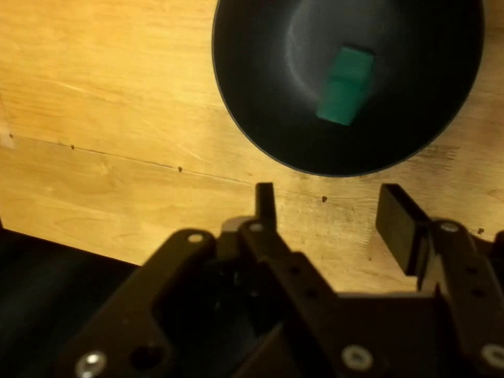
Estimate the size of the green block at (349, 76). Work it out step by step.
True span ≈ 6.0 cm
Edges: (337, 122), (357, 50)
Span in the image = √((357 - 337)² + (122 - 50)²) = 75 px
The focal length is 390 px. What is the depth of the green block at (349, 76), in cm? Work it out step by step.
Depth = focal length × true span / span in the image = 390 × 6.0 / 75 = 31.2 cm
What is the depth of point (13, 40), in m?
0.42
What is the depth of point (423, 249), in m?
0.13
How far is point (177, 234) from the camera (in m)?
0.12
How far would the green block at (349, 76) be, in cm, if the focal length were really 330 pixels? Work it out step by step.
Depth = focal length × true span / span in the image = 330 × 6.0 / 75 = 26.4 cm
